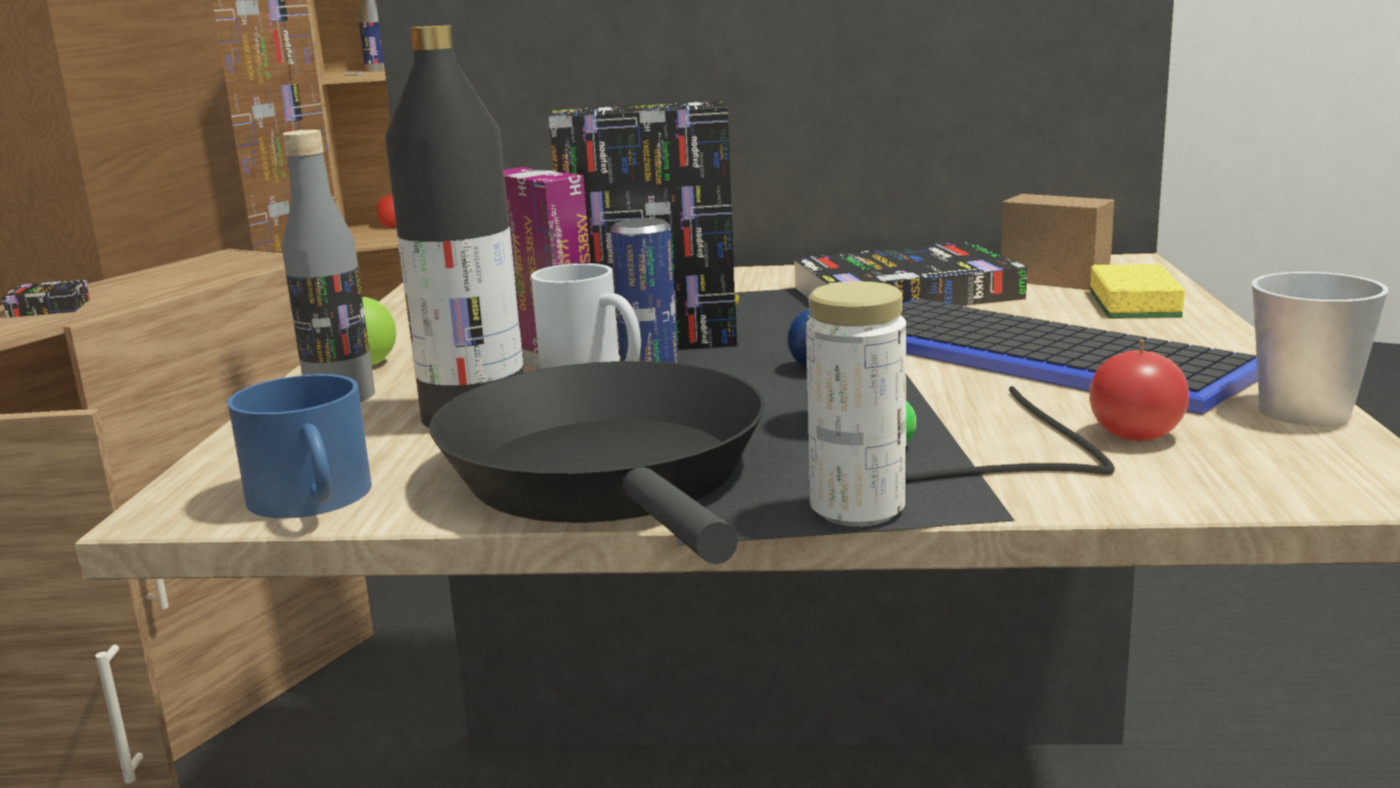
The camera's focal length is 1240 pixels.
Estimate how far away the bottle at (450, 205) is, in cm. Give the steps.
Actual span ~ 27.6 cm
Endpoints: (428, 26), (474, 387)
Span in pixels = sqrt((474 - 428)**2 + (387 - 26)**2) = 364 px
Depth = focal length * actual span / span in pixels = 1240 * 27.6 / 364 = 94.0 cm
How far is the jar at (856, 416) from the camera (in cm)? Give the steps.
Actual span ~ 15.2 cm
Endpoints: (856, 282), (856, 525)
Span in pixels = 525 - 282 = 243 px
Depth = focal length * actual span / span in pixels = 1240 * 15.2 / 243 = 77.6 cm
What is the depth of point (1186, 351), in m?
1.046
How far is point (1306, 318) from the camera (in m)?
0.886
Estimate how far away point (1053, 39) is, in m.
1.444
